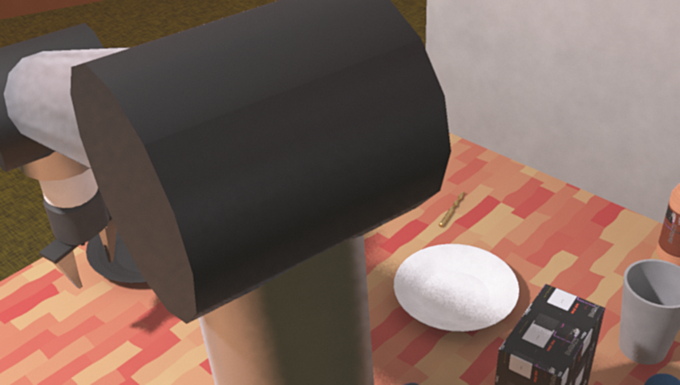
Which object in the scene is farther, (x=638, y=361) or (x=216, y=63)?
(x=638, y=361)

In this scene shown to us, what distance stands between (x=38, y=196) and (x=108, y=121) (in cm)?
260.1

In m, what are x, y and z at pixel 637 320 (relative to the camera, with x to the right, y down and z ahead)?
(0.321, 0.138, 0.828)

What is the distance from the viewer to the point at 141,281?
98.6cm

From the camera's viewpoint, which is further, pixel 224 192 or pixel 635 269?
pixel 635 269

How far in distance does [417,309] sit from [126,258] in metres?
0.405

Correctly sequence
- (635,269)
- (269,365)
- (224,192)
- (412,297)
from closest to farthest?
(224,192) → (269,365) → (635,269) → (412,297)

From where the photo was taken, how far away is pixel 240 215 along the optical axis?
10.44 inches

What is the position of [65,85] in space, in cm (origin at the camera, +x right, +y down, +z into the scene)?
(-16.8, -6.6, 47.1)

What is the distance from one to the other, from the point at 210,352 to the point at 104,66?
0.514ft

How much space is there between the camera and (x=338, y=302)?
33.6 centimetres

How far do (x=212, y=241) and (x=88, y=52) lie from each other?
1.003ft

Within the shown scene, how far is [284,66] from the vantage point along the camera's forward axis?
0.912ft

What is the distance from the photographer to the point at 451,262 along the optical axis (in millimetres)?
1002

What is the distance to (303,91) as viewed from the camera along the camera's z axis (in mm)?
276

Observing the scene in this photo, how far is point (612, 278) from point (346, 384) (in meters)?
0.701

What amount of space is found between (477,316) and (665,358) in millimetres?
214

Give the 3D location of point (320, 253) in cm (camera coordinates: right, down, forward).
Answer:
(-0.8, 2.5, 31.4)

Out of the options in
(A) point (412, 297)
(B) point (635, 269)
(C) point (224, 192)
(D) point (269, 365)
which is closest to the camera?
(C) point (224, 192)

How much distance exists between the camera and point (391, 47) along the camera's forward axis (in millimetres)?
294

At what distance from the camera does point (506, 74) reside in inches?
57.34

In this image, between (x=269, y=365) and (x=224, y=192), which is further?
(x=269, y=365)

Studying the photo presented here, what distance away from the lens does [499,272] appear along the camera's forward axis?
0.974m
